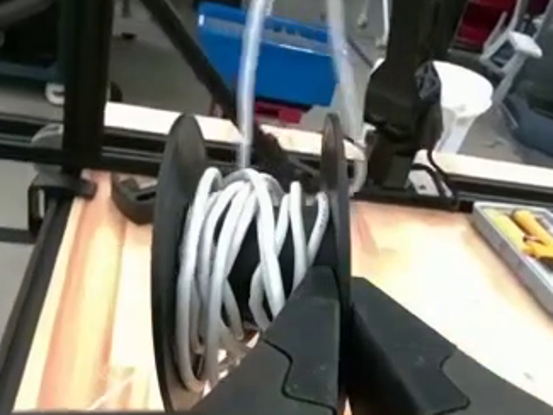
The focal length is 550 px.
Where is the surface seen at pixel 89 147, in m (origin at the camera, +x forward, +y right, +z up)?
(0.583, -0.197, 0.064)

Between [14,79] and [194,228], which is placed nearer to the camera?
[194,228]

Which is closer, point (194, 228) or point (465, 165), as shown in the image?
point (194, 228)

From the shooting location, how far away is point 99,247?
0.493m

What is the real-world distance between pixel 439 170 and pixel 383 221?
136mm

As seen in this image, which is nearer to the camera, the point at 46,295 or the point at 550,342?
the point at 46,295

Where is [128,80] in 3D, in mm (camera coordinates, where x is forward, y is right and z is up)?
(2684, -719, 617)

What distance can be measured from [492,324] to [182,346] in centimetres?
48.4

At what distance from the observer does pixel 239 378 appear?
0.210ft

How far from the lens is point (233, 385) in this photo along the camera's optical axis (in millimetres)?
63

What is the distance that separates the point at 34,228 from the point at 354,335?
519 mm

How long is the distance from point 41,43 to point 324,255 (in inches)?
104.60

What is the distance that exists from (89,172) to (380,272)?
12.78 inches

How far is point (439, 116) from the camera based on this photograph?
26.01 inches

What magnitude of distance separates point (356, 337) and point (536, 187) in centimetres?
79.6

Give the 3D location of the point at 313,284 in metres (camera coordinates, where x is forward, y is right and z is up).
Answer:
(0.096, 0.007, -0.013)

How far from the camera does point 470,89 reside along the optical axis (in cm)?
184.5

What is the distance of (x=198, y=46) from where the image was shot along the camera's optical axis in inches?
21.70

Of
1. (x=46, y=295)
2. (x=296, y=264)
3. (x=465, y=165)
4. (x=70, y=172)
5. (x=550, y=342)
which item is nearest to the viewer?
(x=296, y=264)

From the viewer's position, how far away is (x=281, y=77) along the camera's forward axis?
203.3 cm

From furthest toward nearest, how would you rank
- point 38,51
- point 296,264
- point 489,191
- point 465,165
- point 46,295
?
point 38,51, point 465,165, point 489,191, point 46,295, point 296,264

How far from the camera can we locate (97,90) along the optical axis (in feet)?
1.822

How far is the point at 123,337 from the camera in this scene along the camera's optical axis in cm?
41.2
